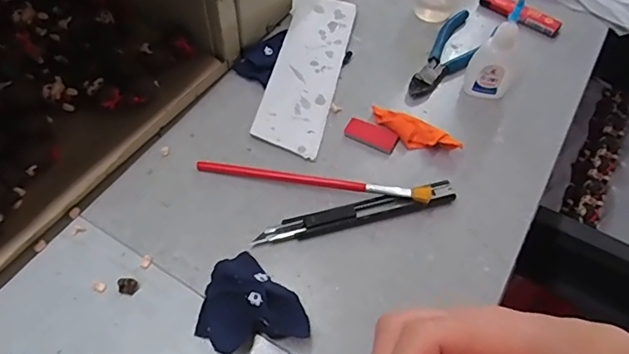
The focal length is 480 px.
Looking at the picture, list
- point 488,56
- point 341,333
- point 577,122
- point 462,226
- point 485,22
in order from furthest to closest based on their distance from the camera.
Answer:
point 577,122
point 485,22
point 488,56
point 462,226
point 341,333

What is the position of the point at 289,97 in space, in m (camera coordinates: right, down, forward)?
(-0.020, -0.065, 0.391)

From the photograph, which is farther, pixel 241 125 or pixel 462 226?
pixel 241 125

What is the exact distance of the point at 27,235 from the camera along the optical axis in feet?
0.99

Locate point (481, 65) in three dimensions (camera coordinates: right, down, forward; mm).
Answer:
(134, -90, 384)

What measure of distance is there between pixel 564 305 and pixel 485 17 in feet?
1.12

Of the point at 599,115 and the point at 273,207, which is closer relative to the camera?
the point at 273,207

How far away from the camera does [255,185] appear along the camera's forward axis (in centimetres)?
34.2

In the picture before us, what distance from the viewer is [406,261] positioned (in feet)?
1.02

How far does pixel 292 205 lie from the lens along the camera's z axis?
33.6 centimetres

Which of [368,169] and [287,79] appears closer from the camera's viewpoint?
[368,169]

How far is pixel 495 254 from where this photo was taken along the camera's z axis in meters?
0.32

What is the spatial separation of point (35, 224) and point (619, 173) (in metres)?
0.68

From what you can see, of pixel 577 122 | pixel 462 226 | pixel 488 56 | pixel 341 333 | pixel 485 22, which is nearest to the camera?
pixel 341 333

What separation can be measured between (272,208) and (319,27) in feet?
0.64

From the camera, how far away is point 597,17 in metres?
0.48

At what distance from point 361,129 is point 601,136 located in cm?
48.4

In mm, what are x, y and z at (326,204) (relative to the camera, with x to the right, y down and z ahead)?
(9, 19, 337)

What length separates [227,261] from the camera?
303mm

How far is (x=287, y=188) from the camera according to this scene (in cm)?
34.1

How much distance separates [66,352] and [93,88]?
0.19 m

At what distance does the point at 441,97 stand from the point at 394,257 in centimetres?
16.3

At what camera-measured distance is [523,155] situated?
374 mm
